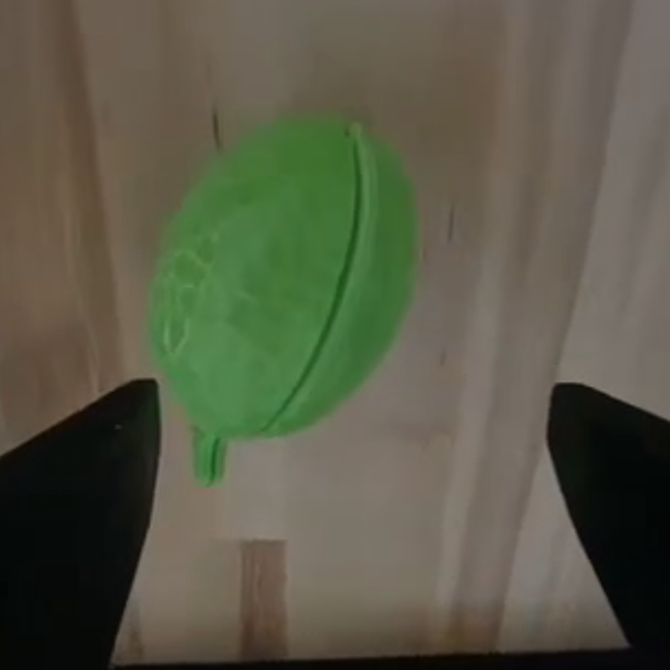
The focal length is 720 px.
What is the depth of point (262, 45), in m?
0.147
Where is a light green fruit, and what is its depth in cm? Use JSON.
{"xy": [281, 273], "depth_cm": 12.5}
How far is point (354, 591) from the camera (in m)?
0.213
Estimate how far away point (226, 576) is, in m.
0.209
